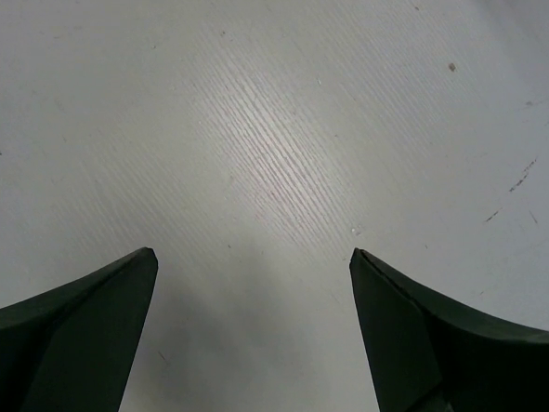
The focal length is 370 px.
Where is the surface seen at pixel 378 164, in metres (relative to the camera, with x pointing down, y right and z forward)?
(-0.033, 0.083, 0.293)

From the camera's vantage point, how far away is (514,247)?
30.3 centimetres

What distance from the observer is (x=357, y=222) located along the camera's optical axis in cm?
28.9

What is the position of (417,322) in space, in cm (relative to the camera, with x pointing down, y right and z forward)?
(2.8, 3.4, 8.6)

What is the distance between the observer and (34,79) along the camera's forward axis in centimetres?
26.7

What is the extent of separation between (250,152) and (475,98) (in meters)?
0.192

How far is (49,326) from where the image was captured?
0.076 m

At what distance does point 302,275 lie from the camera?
28.3 centimetres

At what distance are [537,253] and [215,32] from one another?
1.045 ft

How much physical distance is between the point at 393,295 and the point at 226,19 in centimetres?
25.8

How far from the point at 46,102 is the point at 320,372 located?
11.52 inches

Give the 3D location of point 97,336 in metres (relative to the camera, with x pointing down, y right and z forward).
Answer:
(0.036, -0.049, 0.097)

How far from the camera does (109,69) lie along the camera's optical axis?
27.3cm

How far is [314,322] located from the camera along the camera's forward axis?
0.929ft

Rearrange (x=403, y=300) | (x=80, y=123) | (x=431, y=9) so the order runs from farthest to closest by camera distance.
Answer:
1. (x=431, y=9)
2. (x=80, y=123)
3. (x=403, y=300)

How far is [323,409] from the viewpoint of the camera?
0.282 m

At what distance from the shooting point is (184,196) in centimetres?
27.6

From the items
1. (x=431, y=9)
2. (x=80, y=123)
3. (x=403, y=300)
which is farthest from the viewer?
(x=431, y=9)

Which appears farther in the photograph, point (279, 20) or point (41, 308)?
point (279, 20)

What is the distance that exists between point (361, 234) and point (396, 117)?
3.87 inches

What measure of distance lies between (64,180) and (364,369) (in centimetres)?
27.3

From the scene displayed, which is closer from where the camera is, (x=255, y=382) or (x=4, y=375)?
(x=4, y=375)

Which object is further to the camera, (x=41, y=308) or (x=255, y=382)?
(x=255, y=382)
